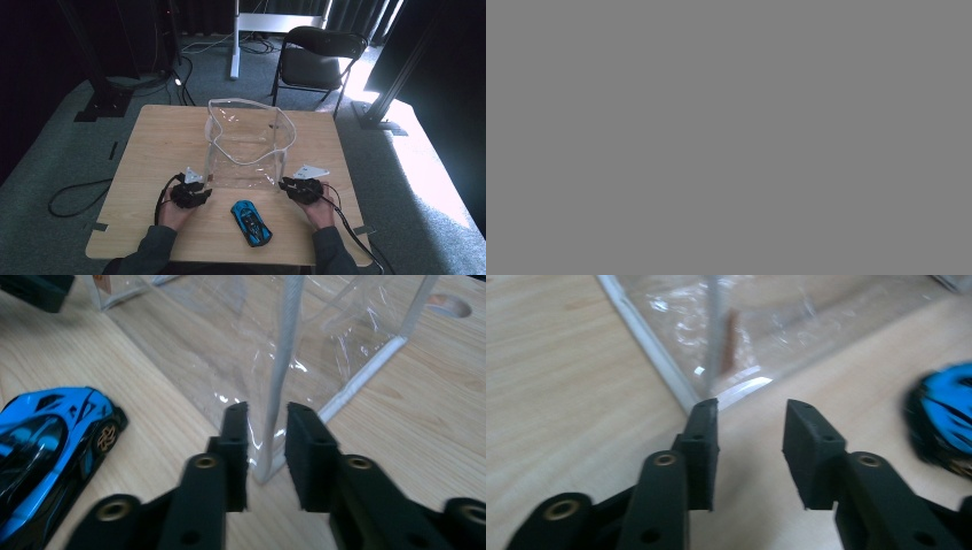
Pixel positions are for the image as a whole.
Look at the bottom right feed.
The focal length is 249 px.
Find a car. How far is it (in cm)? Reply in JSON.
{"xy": [948, 415], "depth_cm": 13.1}
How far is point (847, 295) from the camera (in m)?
0.192
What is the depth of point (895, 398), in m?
0.153
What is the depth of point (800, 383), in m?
0.154
